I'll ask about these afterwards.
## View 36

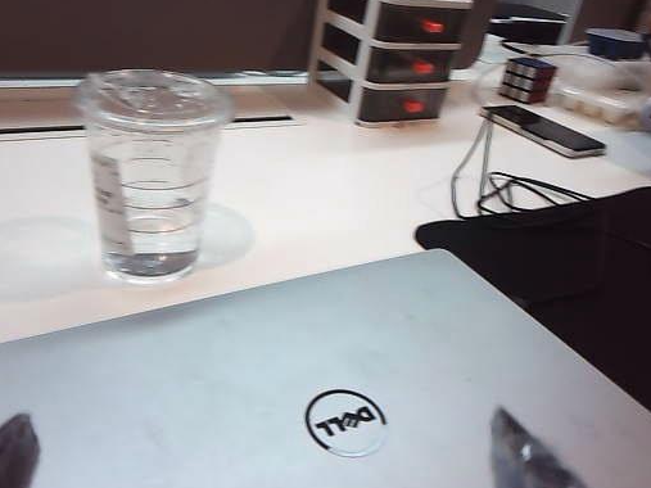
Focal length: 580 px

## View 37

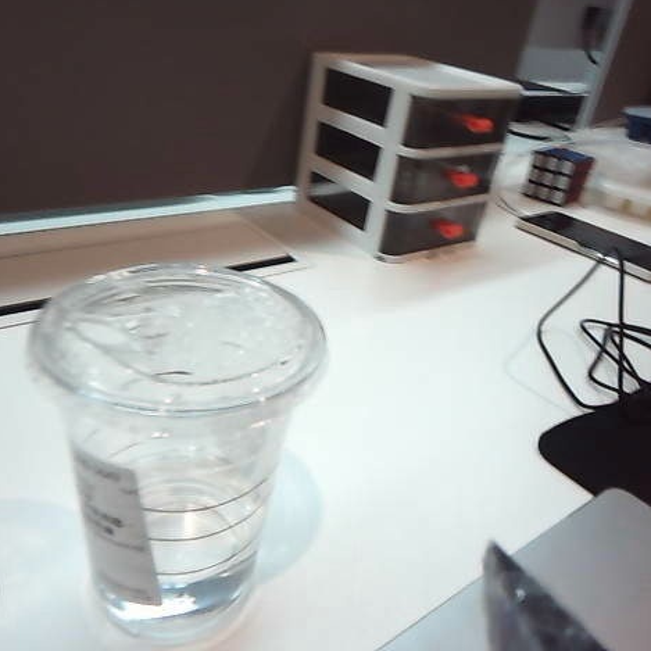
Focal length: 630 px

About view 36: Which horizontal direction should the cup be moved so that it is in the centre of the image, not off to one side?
right
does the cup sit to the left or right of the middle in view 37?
left
